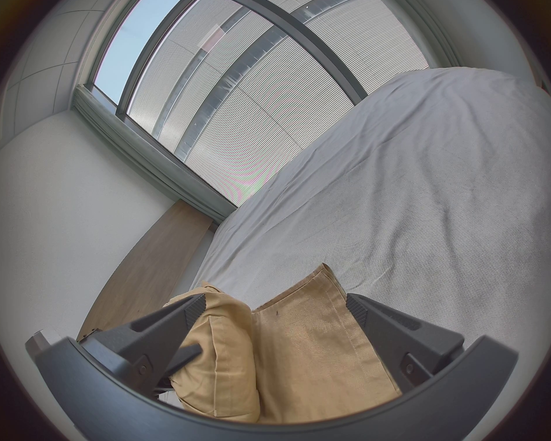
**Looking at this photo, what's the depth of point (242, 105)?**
94.4 cm

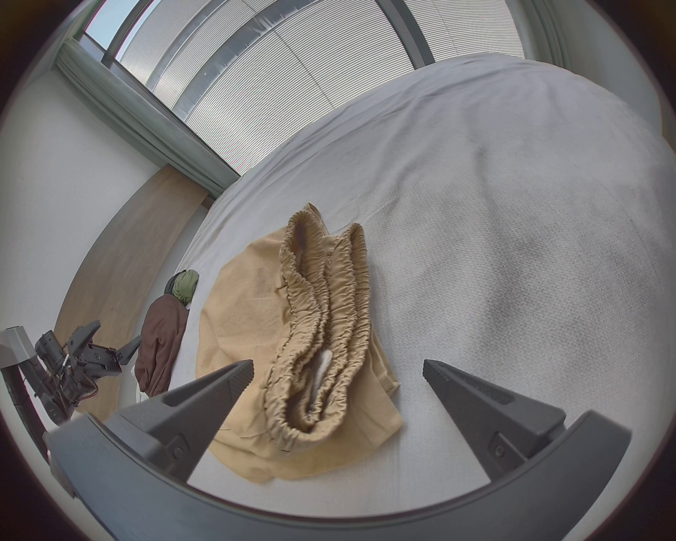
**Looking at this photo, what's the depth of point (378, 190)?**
19.4 cm

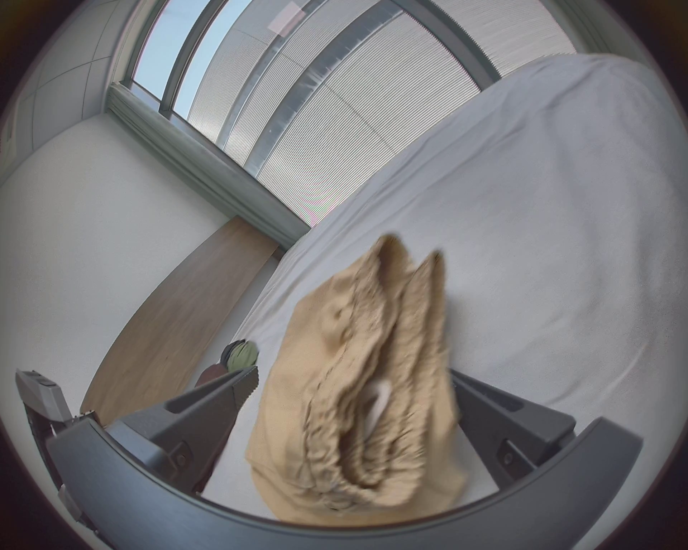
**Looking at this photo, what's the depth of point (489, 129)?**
23.5 cm

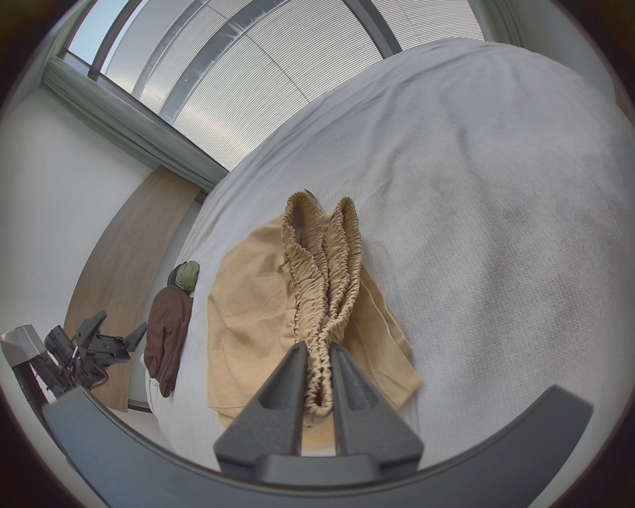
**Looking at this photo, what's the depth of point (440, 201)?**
12.4 cm

